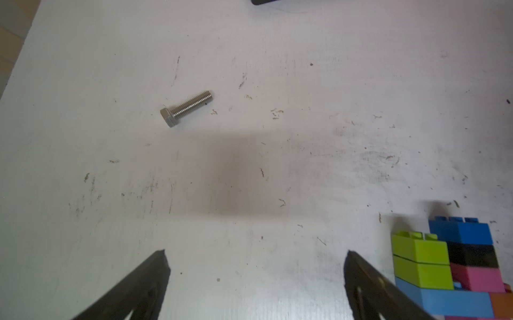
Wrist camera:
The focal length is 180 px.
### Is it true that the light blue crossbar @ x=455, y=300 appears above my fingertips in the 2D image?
No

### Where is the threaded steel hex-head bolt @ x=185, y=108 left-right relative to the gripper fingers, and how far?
8.9 centimeters to the left

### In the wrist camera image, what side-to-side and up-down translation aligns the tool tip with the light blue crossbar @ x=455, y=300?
18.4 centimeters to the right and 9.4 centimeters down

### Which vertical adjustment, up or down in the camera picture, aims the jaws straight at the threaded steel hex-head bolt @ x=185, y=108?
Up

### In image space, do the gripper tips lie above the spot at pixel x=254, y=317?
Yes

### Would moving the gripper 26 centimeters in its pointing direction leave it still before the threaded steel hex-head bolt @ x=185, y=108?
No

